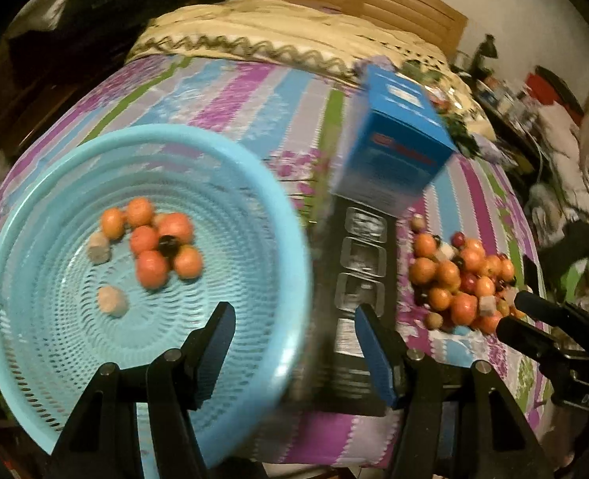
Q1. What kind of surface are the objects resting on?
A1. They are resting on a colourful striped cloth with a floral pattern.

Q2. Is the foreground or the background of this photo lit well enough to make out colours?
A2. Both are lit well enough

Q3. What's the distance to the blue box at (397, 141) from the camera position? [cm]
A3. 17.2

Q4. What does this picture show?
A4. Black gripper fingers reach over a striped cloth holding a light blue basket with a few round orange items, a blue box, a black box and a pile of small orange and red fruit-like objects.

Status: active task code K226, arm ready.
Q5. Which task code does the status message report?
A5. The status message reports task code K226.

